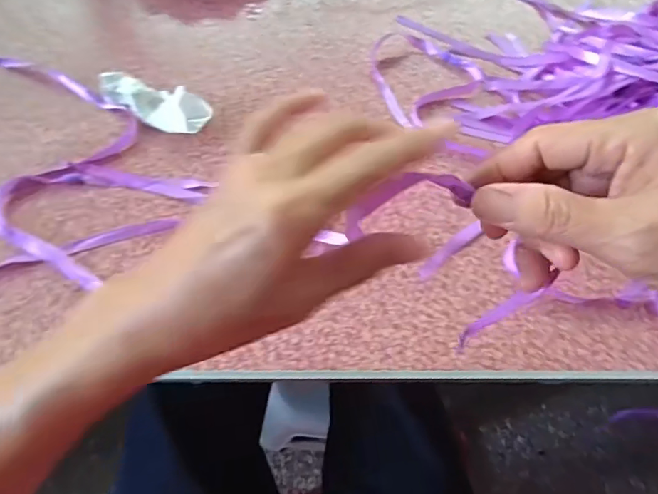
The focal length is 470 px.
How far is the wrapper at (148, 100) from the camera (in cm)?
43.8
